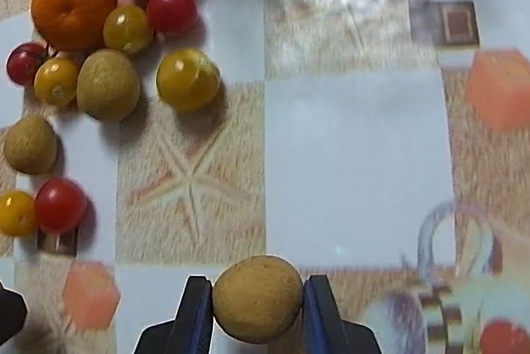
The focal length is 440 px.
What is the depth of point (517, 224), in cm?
12.3
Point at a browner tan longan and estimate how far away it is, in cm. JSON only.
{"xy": [257, 300], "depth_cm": 11.1}
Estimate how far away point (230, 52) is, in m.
0.16
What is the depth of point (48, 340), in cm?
17.5
